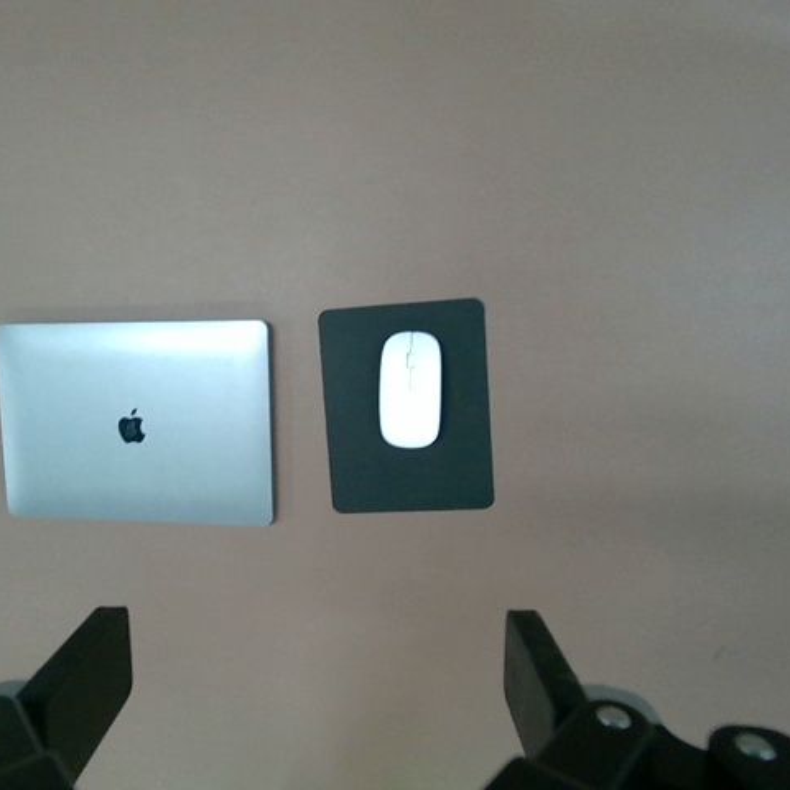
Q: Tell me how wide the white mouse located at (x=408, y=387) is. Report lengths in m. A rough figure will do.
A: It measures about 0.06 meters.
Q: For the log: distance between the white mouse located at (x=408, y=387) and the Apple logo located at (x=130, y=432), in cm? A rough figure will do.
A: 30 centimeters
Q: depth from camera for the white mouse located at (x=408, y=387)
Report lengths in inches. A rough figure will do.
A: Estimated at 24 inches.
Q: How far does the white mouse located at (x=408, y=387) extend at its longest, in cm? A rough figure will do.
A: I'd put the white mouse located at (x=408, y=387) at 11 centimeters.
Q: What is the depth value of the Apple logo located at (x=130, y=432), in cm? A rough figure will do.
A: The camera is 67 centimeters from the Apple logo located at (x=130, y=432).
